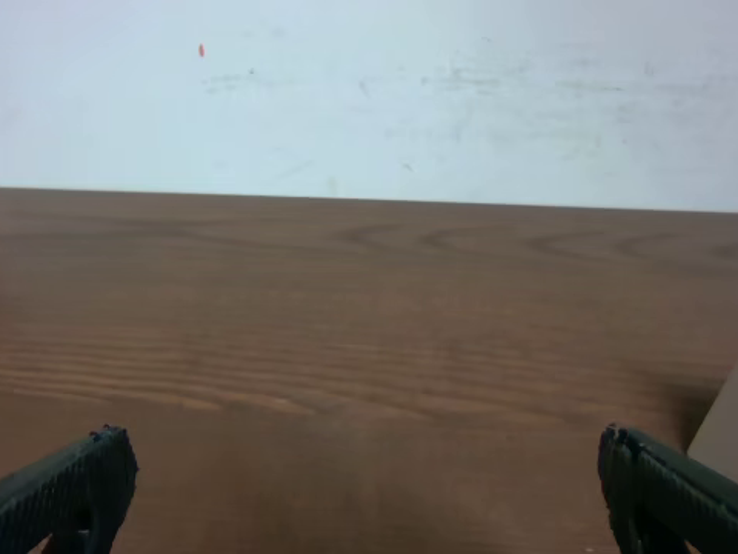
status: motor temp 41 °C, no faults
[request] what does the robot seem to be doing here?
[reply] No clear task is visible, as nothing is being held or handled.
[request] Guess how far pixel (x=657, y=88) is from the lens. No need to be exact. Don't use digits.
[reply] five hundred thirty-eight millimetres
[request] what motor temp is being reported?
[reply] The motor temp is reported as 41 °C.
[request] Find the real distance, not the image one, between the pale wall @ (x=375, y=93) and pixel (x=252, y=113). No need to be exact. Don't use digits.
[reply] one hundred forty-one millimetres
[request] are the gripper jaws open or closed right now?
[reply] wide open
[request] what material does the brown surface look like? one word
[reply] wood
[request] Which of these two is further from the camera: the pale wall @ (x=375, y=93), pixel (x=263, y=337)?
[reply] the pale wall @ (x=375, y=93)
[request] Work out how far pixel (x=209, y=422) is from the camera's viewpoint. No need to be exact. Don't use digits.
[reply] three hundred eleven millimetres
